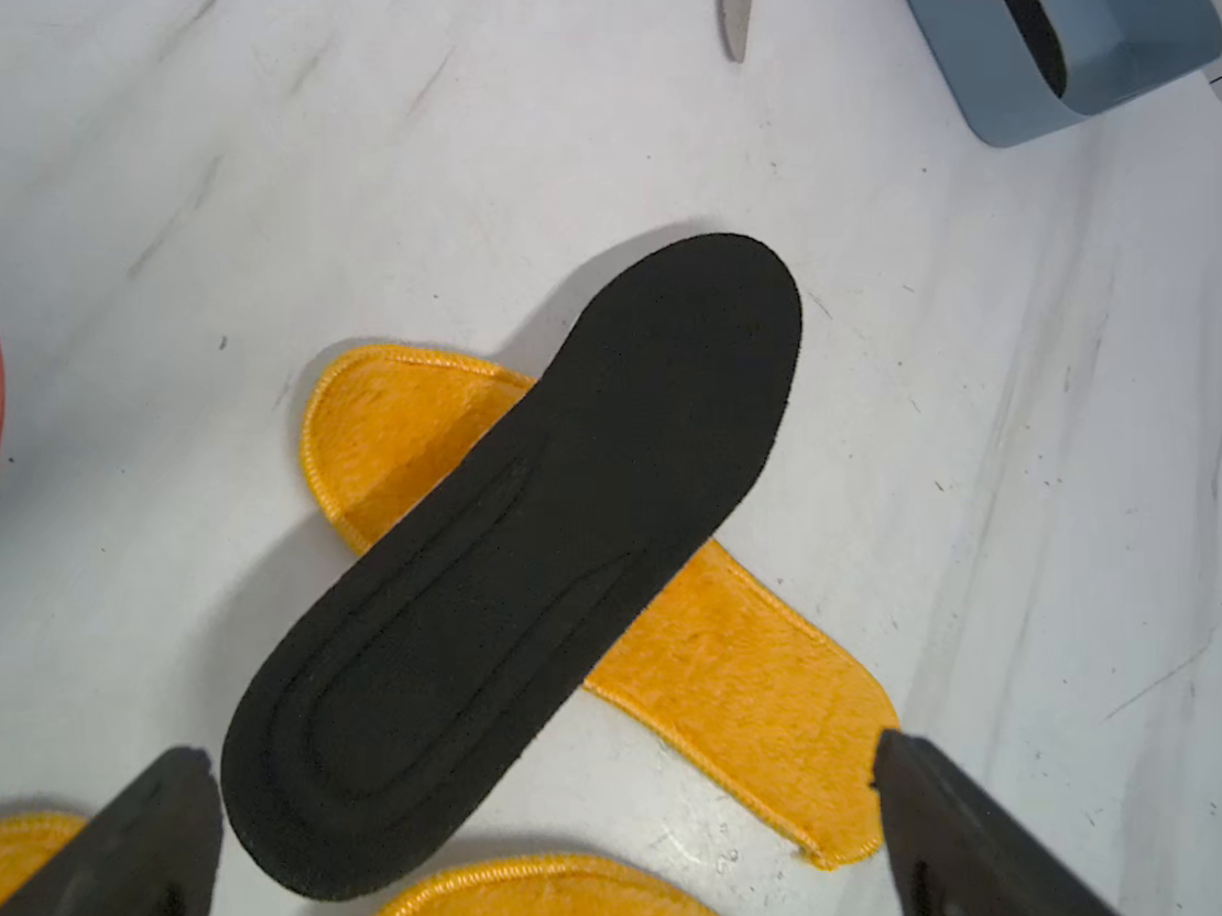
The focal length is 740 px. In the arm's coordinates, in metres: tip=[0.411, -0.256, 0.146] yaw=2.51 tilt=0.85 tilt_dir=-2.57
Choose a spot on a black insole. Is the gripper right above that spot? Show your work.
Black insole: at (421, 672)
Spot straight below the gripper: (364, 685)
Error right in the image: about 0.015 m
Error up in the image: about 0.003 m
Image right, in the arm's axes = (cos(yaw), sin(yaw)) = (cos(2.51), sin(2.51)) = (-0.807, 0.590)
Image up, in the arm's axes = (-sin(yaw), cos(yaw)) = (-0.590, -0.807)
Move = error right * image right + error up * image up = 0.015 * (-0.807, 0.590) + 0.003 * (-0.590, -0.807) = (-0.014, 0.006) m
Target = tip + move = (0.411, -0.256) + (-0.014, 0.006) = (0.397, -0.250) m
Distance to move = sqrt((-0.014)^2 + 0.006^2) = 0.015 m
Lined up (within 0.02 m)? 0.015 < 0.02, so yes
